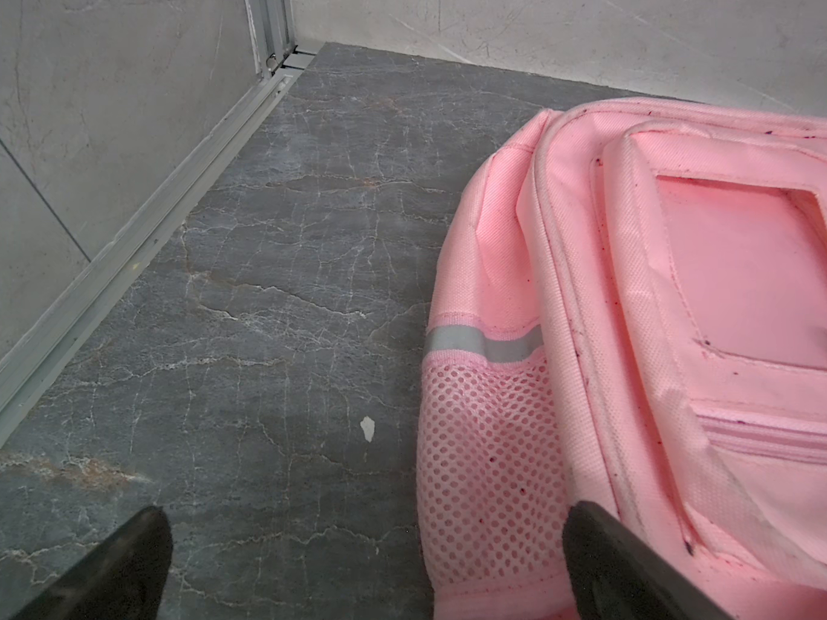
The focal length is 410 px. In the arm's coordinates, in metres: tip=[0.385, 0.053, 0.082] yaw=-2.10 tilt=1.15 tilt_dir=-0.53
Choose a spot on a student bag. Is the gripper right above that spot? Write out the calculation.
Student bag: at (730, 336)
Going straight down, the gripper lands at: (366, 582)
Offset right in the picture ~ 0.134 m
Offset up in the picture ~ 0.064 m
Picture right, in the arm's axes = (cos(yaw), sin(yaw)) = (cos(-2.10), sin(-2.10)) = (-0.505, -0.863)
Picture up, in the arm's axes = (-sin(yaw), cos(yaw)) = (0.863, -0.505)
Move = offset right * picture right + offset up * picture up = 0.134 * (-0.505, -0.863) + 0.064 * (0.863, -0.505) = (-0.012, -0.148) m
Goal = tip + move = (0.385, 0.053) + (-0.012, -0.148) = (0.373, -0.095) m
Distance to move = sqrt((-0.012)**2 + (-0.148)**2) = 0.148 m
Lined up (within 0.02 m)? 0.148 >= 0.02, so no
